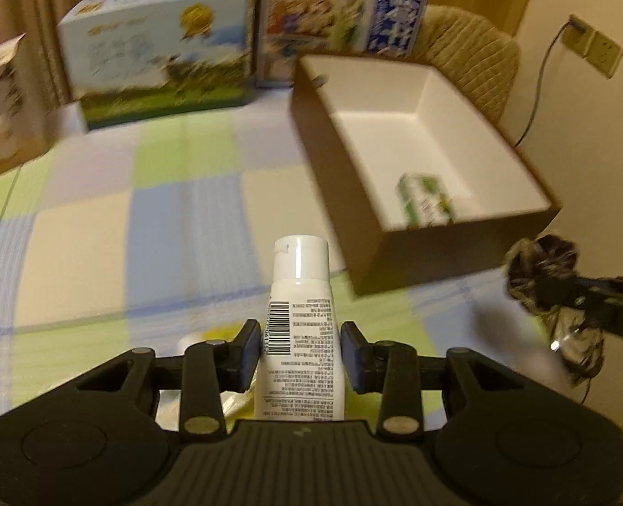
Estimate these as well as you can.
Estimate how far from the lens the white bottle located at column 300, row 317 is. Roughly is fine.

14 centimetres

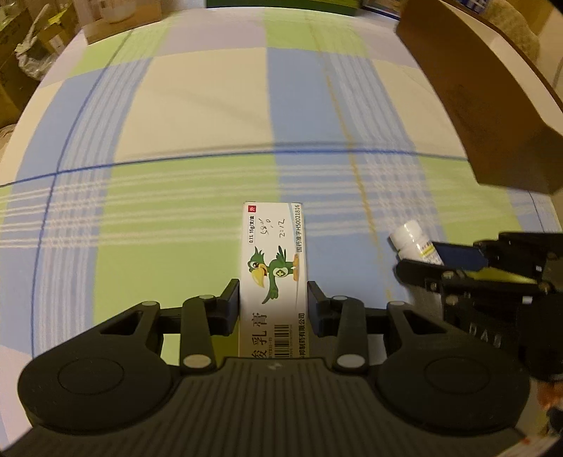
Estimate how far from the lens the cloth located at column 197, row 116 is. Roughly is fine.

23 centimetres

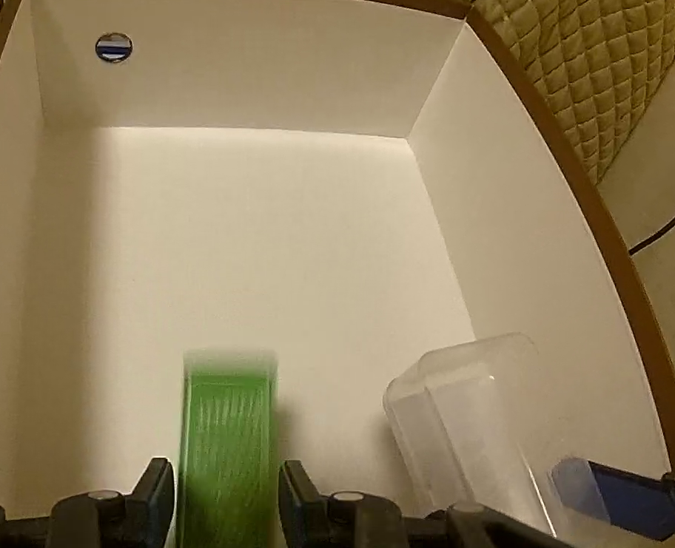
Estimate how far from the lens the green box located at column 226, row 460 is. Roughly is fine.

14 centimetres

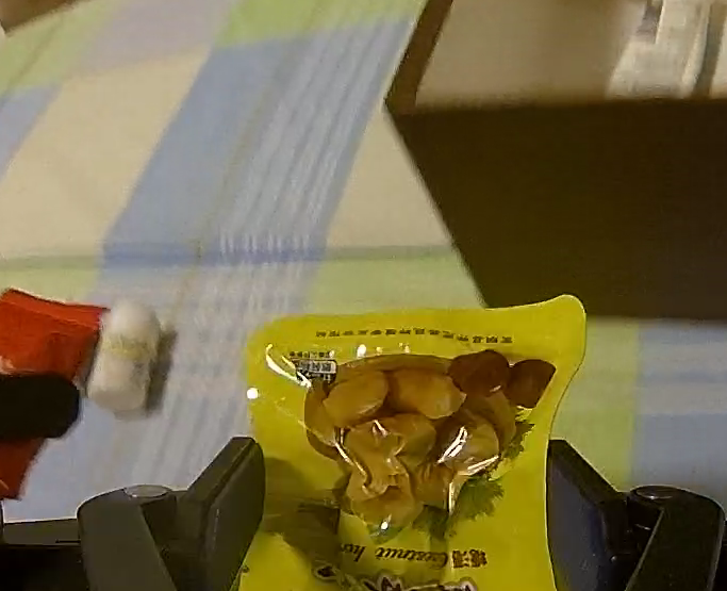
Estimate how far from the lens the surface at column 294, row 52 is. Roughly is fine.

48 centimetres

